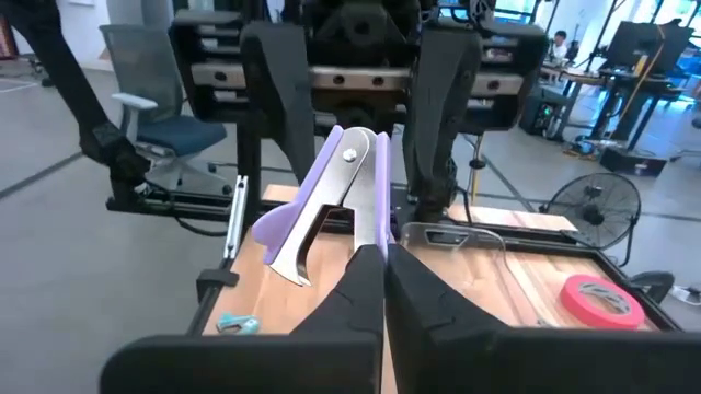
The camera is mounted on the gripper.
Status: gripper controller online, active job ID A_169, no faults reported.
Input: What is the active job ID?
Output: The active job ID is A_169.
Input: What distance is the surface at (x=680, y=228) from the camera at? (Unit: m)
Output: 2.83 metres.
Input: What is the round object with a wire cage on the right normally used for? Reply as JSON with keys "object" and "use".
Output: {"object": "fan", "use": "blowing air to cool a space"}
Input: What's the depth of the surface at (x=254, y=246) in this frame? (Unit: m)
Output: I'd say 0.66 metres.
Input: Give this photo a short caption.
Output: Robot gripper holding a tool over a wooden workbench
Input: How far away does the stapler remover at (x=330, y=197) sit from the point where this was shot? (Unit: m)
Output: It's roughly 0.12 metres from the lens.
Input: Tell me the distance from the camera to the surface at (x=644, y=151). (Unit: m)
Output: Roughly 4.04 metres.
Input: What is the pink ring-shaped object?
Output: A roll of tape
